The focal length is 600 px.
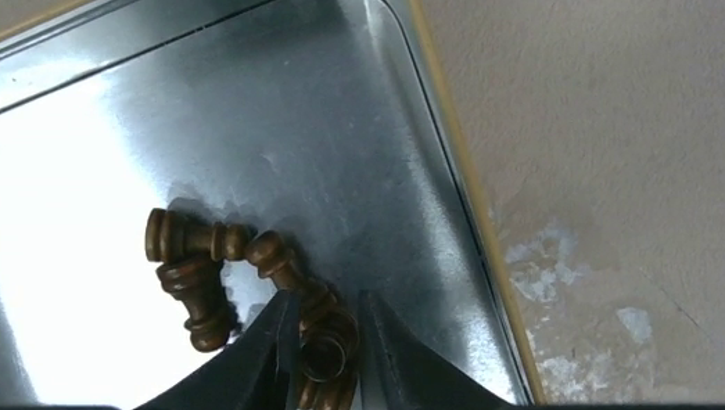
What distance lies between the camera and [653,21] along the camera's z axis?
16.7cm

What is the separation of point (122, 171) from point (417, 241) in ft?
0.287

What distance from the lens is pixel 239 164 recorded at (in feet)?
0.562

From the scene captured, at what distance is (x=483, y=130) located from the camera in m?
0.170

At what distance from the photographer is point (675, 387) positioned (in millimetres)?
173

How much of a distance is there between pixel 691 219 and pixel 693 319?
0.028 metres

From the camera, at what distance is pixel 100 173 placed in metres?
0.173

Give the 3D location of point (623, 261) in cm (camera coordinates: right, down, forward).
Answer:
(7.3, 1.6, 17.2)

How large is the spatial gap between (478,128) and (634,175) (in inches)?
1.75

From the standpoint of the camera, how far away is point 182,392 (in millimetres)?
82

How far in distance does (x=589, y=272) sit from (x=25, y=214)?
16.5 cm

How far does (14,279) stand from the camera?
0.176m

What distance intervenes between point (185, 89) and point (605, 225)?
0.124 meters

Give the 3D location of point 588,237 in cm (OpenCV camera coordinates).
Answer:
(6.3, 0.9, 17.1)

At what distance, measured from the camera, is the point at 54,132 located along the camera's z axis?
0.172 metres

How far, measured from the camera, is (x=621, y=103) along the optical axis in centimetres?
16.9

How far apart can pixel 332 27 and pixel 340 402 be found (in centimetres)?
10.2

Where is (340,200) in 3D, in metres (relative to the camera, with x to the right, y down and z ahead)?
(-0.007, -0.001, 0.171)
